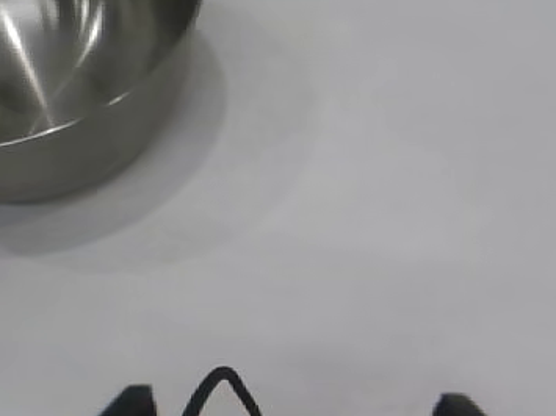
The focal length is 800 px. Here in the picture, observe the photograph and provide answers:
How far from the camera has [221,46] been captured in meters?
0.459

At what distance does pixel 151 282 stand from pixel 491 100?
0.648 feet

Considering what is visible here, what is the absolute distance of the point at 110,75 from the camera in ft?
1.460

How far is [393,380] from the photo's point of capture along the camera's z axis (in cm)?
32.8

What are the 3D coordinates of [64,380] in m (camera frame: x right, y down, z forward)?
(-0.090, 0.073, 0.341)

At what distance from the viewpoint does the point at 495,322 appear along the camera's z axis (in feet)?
1.118

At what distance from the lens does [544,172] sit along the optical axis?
387mm

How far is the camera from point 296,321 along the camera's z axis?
0.349m

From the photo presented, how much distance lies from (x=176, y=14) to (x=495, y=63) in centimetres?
17.1

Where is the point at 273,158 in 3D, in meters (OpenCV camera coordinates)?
(-0.002, -0.025, 0.406)

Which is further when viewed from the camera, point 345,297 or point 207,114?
point 207,114

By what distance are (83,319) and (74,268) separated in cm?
2.9

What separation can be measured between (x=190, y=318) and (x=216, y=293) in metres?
0.017

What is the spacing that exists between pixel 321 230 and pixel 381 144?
61mm

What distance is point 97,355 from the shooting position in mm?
347

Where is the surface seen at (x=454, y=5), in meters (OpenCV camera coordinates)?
(0.102, -0.116, 0.464)

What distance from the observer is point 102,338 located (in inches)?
13.85

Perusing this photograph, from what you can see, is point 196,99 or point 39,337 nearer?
point 39,337

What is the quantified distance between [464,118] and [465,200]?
0.177ft

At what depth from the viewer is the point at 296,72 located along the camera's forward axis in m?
0.441

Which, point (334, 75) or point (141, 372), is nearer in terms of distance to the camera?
point (141, 372)
